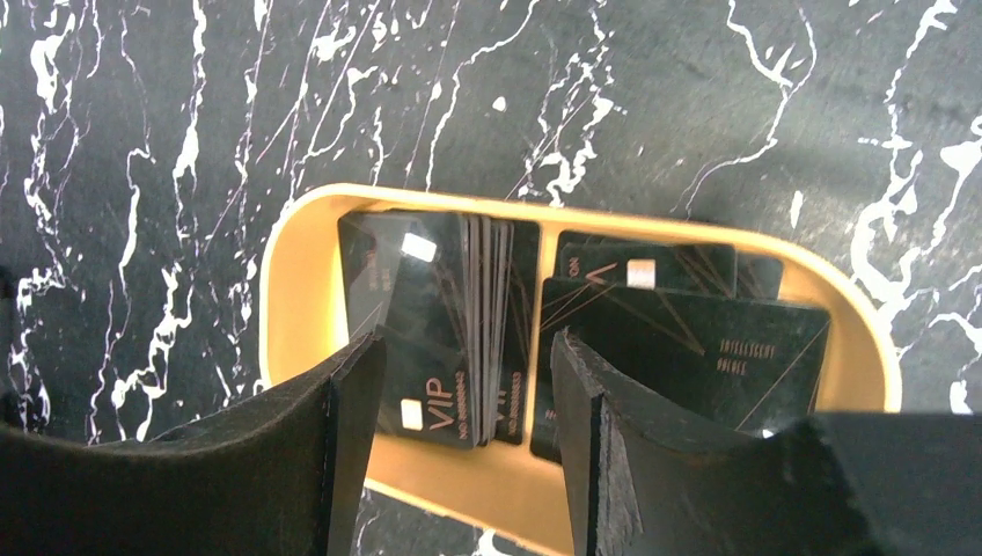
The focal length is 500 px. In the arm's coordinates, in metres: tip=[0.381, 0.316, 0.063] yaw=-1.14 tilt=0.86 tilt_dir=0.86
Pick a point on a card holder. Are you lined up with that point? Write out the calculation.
Card holder: at (496, 487)
Spot straight below the gripper: (506, 323)
Offset right in the picture ≈ -0.001 m
Offset up in the picture ≈ -0.057 m
Picture right, in the arm's axes = (cos(yaw), sin(yaw)) = (cos(-1.14), sin(-1.14)) = (0.418, -0.909)
Picture up, in the arm's axes = (-sin(yaw), cos(yaw)) = (0.909, 0.418)
Move = offset right · picture right + offset up · picture up = -0.001 · (0.418, -0.909) + (-0.057) · (0.909, 0.418) = (-0.052, -0.023) m
Target = tip + move = (0.381, 0.316) + (-0.052, -0.023) = (0.329, 0.293) m
Distance to move = √((-0.052)² + (-0.023)²) = 0.057 m
Lined up (within 0.02 m)? 0.057 ≥ 0.02, so no
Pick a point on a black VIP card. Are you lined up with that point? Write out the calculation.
Black VIP card: at (605, 260)
Spot straight below the gripper: (506, 323)
Offset right in the picture ≈ 0.034 m
Offset up in the picture ≈ 0.023 m
Picture right, in the arm's axes = (cos(yaw), sin(yaw)) = (cos(-1.14), sin(-1.14)) = (0.418, -0.909)
Picture up, in the arm's axes = (-sin(yaw), cos(yaw)) = (0.909, 0.418)
Move = offset right · picture right + offset up · picture up = 0.034 · (0.418, -0.909) + 0.023 · (0.909, 0.418) = (0.035, -0.021) m
Target = tip + move = (0.381, 0.316) + (0.035, -0.021) = (0.416, 0.295) m
Distance to move = √(0.035² + (-0.021)²) = 0.041 m
Lined up (within 0.02 m)? 0.041 ≥ 0.02, so no
